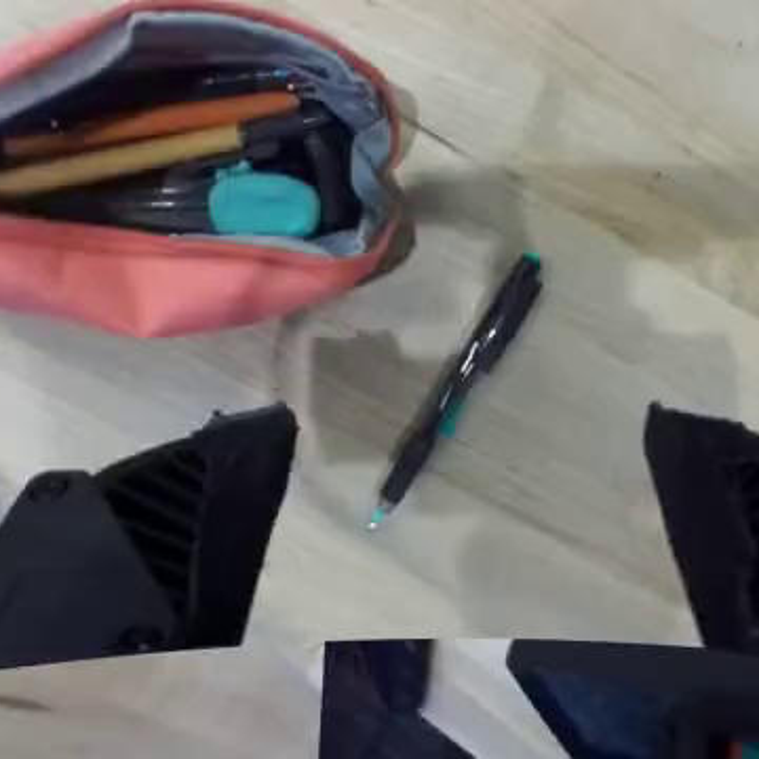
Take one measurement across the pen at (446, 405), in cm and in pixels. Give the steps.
Actual span ≈ 14.6 cm
Edges: (369, 525), (540, 261)
Span in pixels = √((540 - 369)² + (525 - 261)²) = 315 px
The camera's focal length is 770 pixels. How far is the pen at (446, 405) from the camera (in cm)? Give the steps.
Depth = focal length × actual span / span in pixels = 770 × 14.6 / 315 = 35.7 cm
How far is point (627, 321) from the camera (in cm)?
34.9
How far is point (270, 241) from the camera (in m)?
0.27
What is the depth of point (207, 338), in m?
0.34
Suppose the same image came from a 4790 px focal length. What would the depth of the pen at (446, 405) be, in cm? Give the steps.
Depth = focal length × actual span / span in pixels = 4790 × 14.6 / 315 = 222.0 cm
